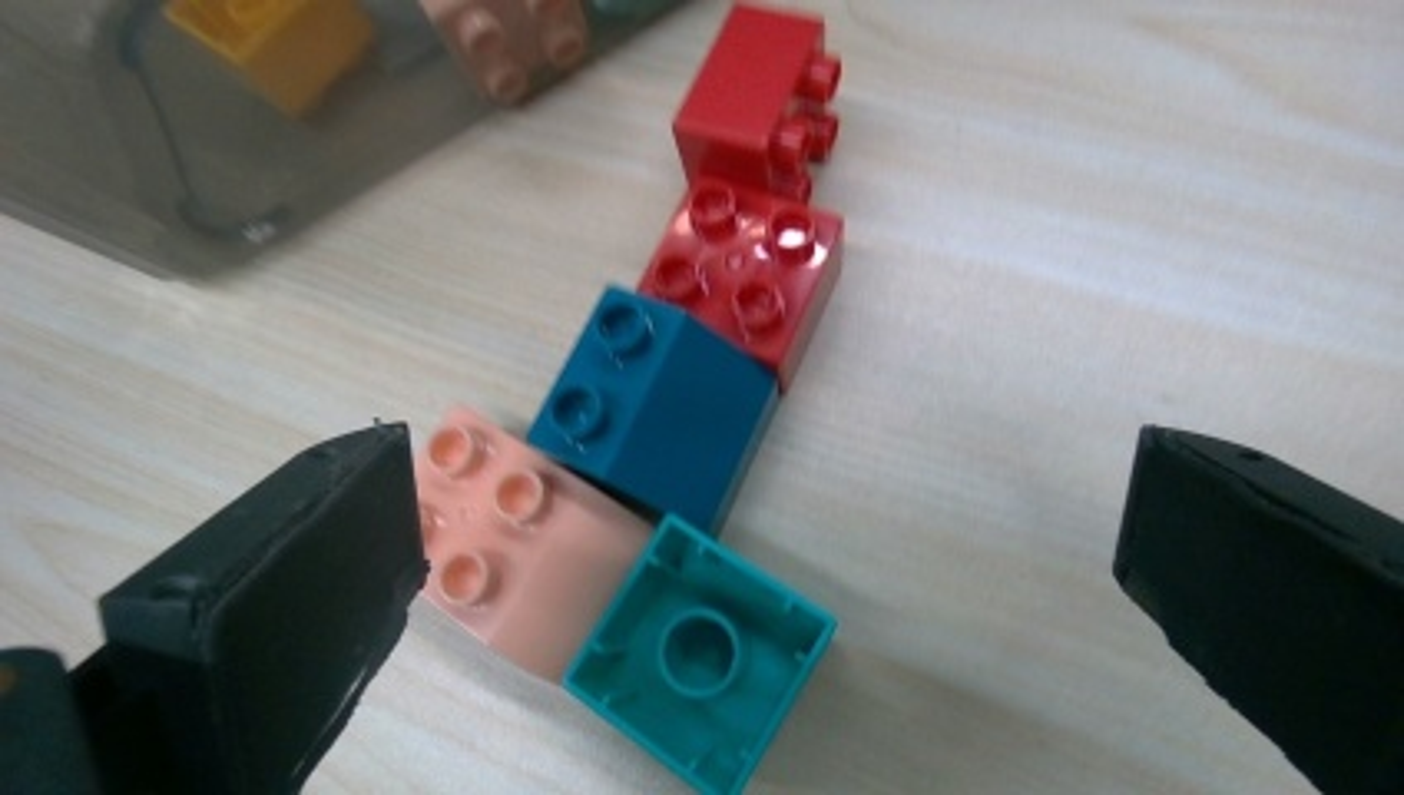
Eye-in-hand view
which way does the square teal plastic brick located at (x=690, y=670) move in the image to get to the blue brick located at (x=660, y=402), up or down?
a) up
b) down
a
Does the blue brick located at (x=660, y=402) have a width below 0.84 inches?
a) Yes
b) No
b
